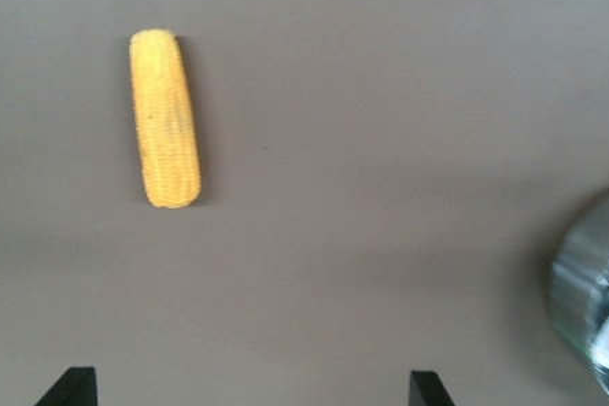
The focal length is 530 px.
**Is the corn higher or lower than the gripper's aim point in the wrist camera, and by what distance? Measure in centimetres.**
10.9 cm up

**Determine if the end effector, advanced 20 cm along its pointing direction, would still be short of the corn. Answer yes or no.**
yes

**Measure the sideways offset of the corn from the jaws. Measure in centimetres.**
9.8 cm to the left

